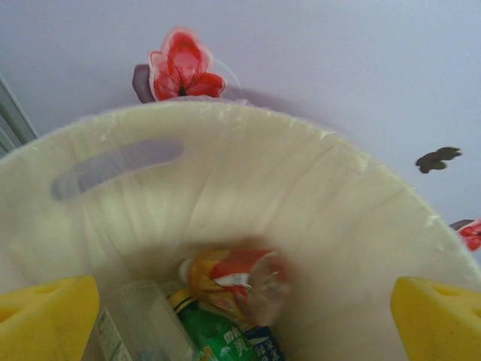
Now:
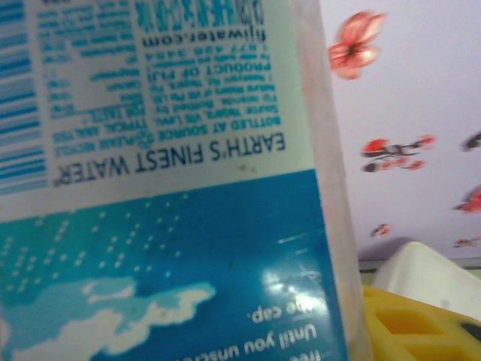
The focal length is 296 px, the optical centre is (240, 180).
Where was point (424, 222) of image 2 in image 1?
out of view
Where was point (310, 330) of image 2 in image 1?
out of view
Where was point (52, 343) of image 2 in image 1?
out of view
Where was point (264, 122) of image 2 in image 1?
out of view
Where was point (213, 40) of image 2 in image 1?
out of view
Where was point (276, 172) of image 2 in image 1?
out of view
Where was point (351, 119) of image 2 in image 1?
out of view
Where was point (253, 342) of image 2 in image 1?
out of view
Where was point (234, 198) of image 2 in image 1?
out of view
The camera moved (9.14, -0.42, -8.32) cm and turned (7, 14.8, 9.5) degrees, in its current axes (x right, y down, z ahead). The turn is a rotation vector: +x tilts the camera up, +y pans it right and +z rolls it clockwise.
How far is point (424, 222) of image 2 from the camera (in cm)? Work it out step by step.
In image 1: out of view, so can't triangulate
Depth by eye ≈ 58.5 cm
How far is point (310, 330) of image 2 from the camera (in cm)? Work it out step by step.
In image 1: out of view, so can't triangulate
Depth by eye ≈ 5.5 cm
